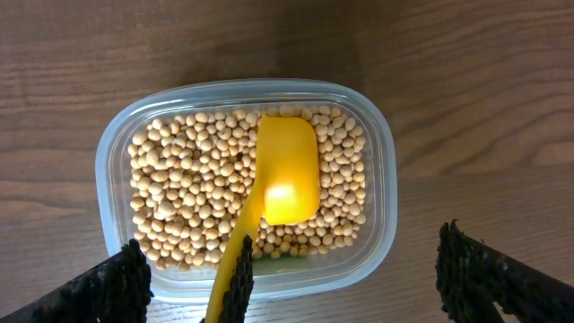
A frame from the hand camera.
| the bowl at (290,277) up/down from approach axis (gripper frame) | 2.3 inches down |
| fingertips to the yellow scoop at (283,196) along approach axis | 2.3 inches |
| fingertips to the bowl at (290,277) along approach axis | 2.0 inches |
